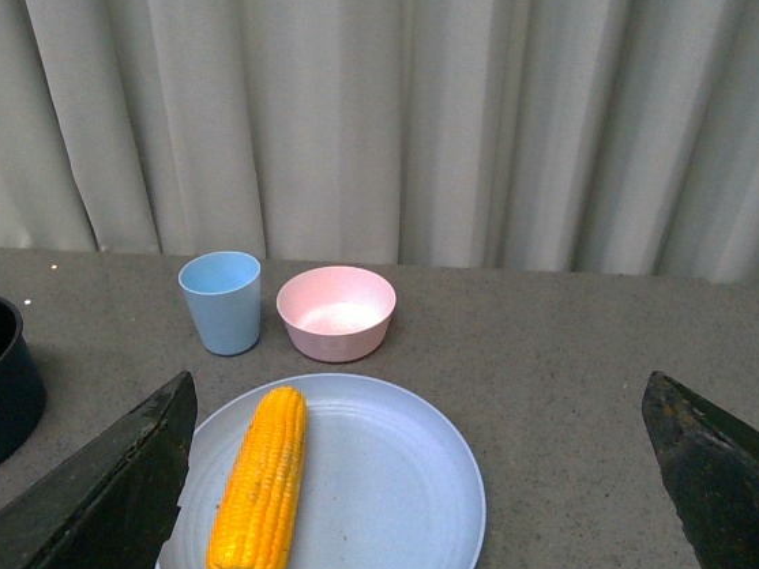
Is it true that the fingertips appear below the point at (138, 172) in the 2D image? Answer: Yes.
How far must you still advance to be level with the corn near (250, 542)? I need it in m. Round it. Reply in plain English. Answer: The forward offset of the corn from the gripper's fingertips along the gripper's axis is 0.12m.
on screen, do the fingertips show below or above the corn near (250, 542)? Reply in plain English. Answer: In the shot, the fingertips are above the corn near (250, 542).
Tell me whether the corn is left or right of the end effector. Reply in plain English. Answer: With respect to the fingers, the corn is located on the left.
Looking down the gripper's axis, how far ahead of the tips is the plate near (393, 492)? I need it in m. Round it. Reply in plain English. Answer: Projected onto the approach axis, the distance from the fingertips to the plate comes to 0.19m.
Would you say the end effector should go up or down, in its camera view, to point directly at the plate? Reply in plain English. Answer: To aim directly at the plate, the end effector must shift, in its own camera frame, down.
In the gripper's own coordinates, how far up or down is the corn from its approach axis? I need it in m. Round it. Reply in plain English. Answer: Relative to where the jaws point in the wrist view, the corn is 0.23m down.
